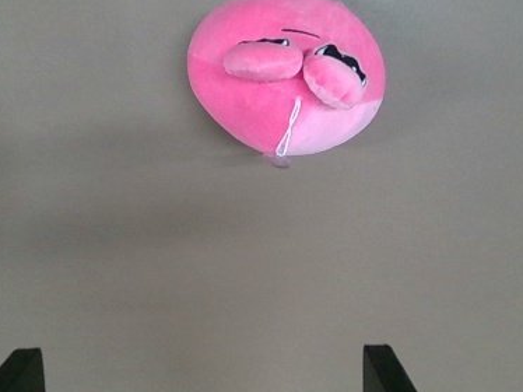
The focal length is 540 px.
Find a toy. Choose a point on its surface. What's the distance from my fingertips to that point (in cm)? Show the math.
Where the fingertips would meet: pixel (204, 356), depth: about 16.4 cm
Toy: pixel (285, 73), depth: about 41.7 cm
Forward = object depth - fingertip depth = 41.7 - 16.4 = 25.3 cm
Right of the fingertips: about 4.6 cm
Down from the fingertips: about -12.5 cm
Total distance = sqrt(forward^2 + right^2 + down^2) = sqrt(25.3^2 + 4.6^2 + (-12.5)^2) = 28.6 cm
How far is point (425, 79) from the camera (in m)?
0.59
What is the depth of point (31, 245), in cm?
64.9
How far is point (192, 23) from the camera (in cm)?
59.0
